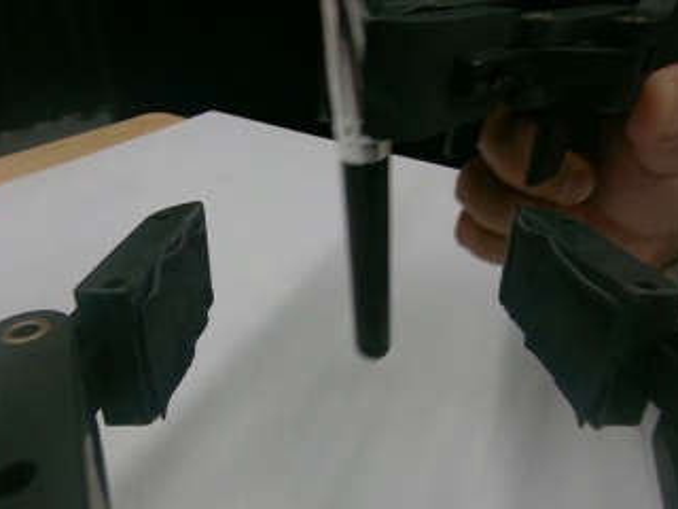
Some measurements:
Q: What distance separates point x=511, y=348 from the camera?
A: 10.8 in
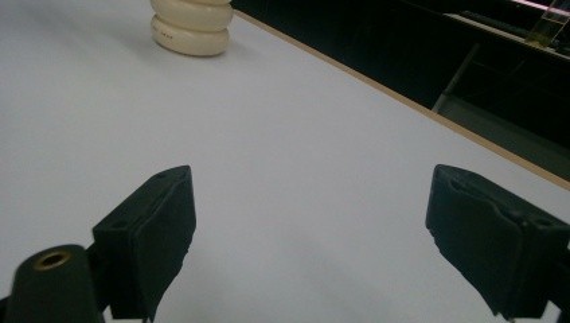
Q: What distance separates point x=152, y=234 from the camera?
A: 2.7 in
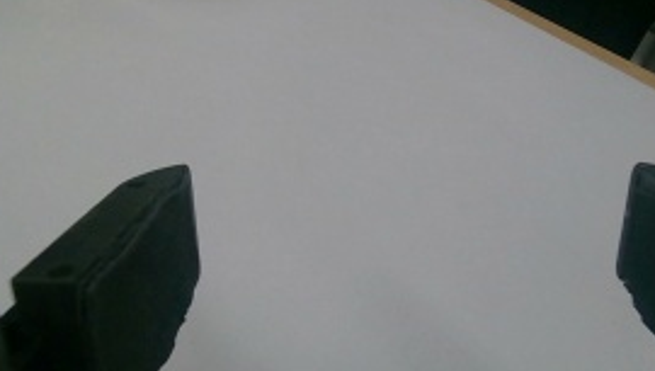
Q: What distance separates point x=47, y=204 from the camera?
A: 7.6 in
